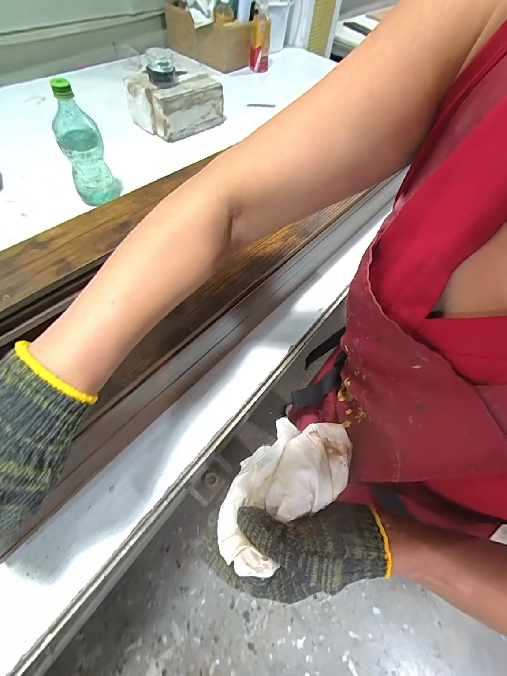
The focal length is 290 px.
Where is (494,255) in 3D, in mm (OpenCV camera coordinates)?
(133, -46, 162)

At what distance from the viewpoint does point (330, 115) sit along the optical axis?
197 millimetres

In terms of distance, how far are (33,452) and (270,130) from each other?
0.901ft

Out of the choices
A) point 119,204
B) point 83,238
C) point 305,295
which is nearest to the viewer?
point 83,238

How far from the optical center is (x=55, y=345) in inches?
7.66

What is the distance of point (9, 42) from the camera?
0.883 m

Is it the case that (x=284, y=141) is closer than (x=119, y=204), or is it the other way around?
(x=284, y=141)

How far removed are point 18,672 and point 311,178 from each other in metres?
0.531

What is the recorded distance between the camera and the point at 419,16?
16.2 centimetres

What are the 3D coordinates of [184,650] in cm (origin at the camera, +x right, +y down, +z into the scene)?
(-21.1, 94.9, 89.2)

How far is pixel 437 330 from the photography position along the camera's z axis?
0.191m

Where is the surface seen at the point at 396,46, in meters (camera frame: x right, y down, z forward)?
(0.082, -0.168, 0.170)

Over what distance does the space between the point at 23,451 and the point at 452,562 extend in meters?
0.333

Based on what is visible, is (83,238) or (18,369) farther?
(83,238)

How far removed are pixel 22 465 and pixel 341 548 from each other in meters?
0.240

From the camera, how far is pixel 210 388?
45.2cm

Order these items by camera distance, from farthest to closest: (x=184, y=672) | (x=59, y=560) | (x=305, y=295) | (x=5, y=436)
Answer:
(x=184, y=672), (x=305, y=295), (x=59, y=560), (x=5, y=436)

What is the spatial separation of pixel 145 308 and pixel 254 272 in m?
0.197

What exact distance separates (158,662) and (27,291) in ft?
3.766

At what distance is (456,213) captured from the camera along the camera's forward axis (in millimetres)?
175

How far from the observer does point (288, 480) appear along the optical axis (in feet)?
0.881

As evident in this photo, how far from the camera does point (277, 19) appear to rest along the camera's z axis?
3.831 feet

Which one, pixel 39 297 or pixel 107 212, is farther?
pixel 107 212
